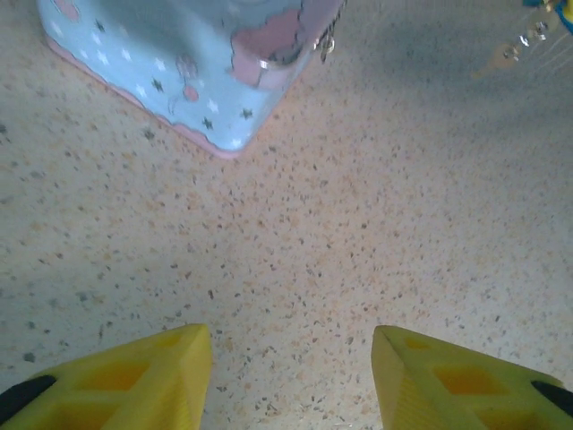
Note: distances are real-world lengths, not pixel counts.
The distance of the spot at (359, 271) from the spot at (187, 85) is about 14 cm.
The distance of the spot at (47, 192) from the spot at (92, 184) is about 2 cm.
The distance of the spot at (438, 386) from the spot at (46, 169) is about 18 cm.
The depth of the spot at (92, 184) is 17 cm.
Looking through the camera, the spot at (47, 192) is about 16 cm away.
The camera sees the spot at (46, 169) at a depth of 16 cm.
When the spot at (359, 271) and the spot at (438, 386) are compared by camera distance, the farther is the spot at (359, 271).
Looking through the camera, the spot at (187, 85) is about 16 cm away.
